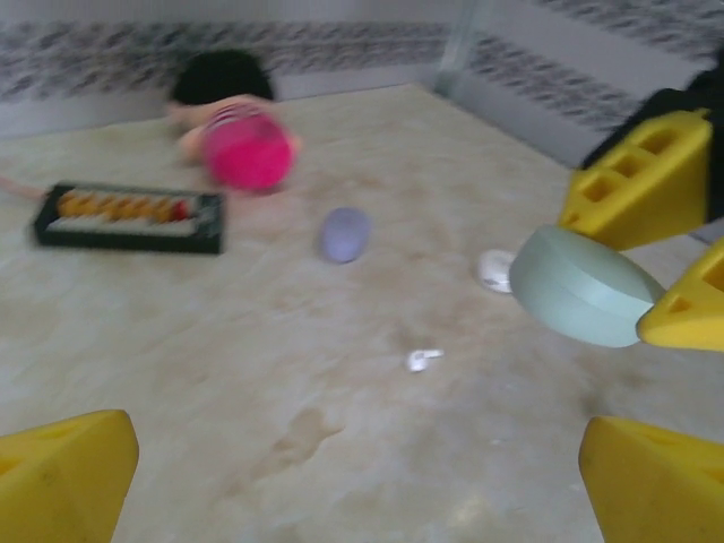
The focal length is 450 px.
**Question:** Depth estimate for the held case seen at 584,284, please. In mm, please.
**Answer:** 137 mm or so.

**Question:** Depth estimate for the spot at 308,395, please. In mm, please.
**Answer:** 297 mm or so.

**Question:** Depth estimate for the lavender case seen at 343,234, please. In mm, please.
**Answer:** 392 mm or so.

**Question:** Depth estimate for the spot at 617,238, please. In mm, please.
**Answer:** 171 mm or so.

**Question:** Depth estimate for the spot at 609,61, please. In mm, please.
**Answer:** 663 mm or so.

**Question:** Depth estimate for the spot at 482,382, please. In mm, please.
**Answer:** 335 mm or so.

